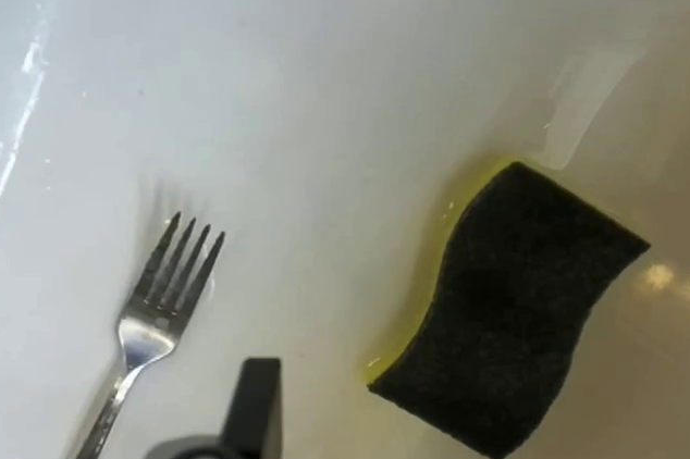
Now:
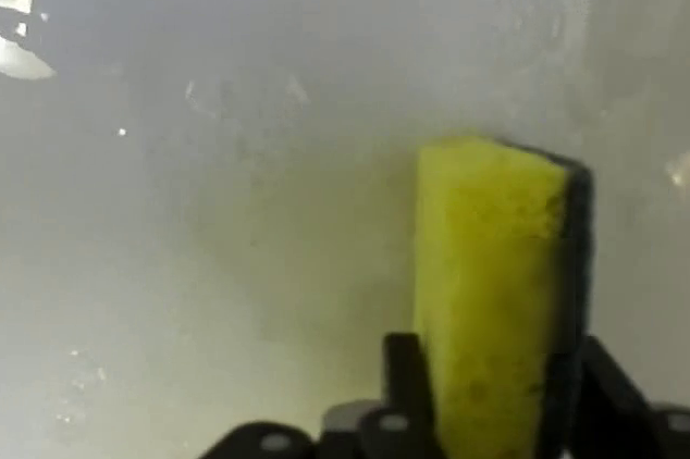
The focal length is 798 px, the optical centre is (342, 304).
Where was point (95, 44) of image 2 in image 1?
[394, 106]
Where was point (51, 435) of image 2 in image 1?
[293, 313]
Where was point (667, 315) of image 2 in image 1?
[649, 328]
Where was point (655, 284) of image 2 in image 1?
[646, 308]
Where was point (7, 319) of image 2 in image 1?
[294, 240]
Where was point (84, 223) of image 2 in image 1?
[354, 197]
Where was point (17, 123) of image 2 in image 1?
[340, 136]
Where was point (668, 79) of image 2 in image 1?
[678, 198]
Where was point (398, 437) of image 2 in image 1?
on the gripper
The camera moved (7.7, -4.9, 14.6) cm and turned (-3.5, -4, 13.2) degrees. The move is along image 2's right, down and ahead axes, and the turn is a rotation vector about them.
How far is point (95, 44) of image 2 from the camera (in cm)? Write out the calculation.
Same point in image 1: (394, 106)
Lens distortion: small
Corrected for the turn = (394, 106) rotated by (3.5, 4, -13.2) degrees = (398, 39)
Shift in x = 398 - 95 = 303 px
Pixels from centre = 398 - 342 = 56 px
Depth = (focal length * move right - pixels from centre * move ahead) / shift = (798 * 7.7 - 56 * 14.6) / 303 = (6144.6 - 817.6) / 303 = 5327 / 303 = 17.6 cm
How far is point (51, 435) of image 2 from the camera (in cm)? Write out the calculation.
Same point in image 1: (293, 313)
Lens distortion: small
Corrected for the turn = (293, 313) rotated by (3.5, 4, -13.2) degrees = (346, 269)
Shift in x = 346 - 51 = 295 px
Pixels from centre = 346 - 342 = 4 px
Depth = (focal length * move right - pixels from centre * move ahead) / shift = (798 * 7.7 - 4 * 14.6) / 295 = (6144.6 - 58.4) / 295 = 6086.2 / 295 = 20.6 cm
